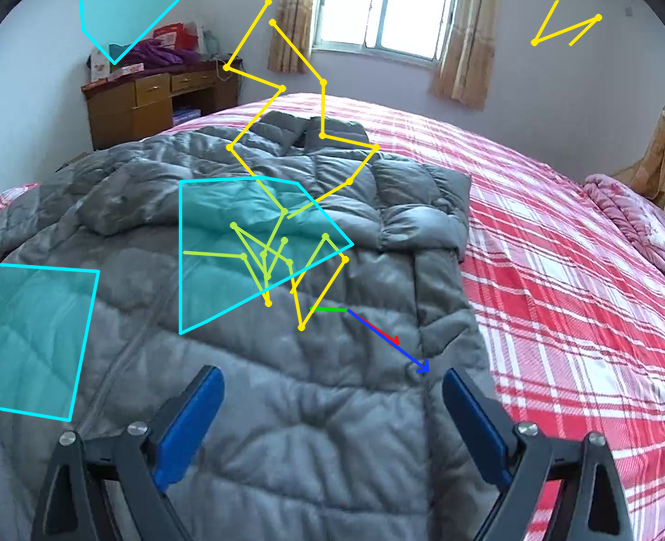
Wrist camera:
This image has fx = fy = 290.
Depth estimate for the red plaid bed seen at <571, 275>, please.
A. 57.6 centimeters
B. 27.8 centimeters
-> B
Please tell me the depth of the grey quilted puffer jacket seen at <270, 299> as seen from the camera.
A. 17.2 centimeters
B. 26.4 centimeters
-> A
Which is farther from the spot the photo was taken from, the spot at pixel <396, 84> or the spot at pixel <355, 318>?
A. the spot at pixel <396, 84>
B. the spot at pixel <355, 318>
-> A
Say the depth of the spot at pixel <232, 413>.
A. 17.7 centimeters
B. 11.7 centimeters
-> B
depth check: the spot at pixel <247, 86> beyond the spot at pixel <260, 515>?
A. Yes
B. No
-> A
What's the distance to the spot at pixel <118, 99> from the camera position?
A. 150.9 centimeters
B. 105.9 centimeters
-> B
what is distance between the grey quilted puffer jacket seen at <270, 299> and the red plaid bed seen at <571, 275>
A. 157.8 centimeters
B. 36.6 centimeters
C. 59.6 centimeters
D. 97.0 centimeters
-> B
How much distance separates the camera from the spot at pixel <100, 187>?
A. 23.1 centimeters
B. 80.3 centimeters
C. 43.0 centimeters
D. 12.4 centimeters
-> A
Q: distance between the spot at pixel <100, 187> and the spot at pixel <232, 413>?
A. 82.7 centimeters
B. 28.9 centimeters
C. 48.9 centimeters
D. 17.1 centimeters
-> B
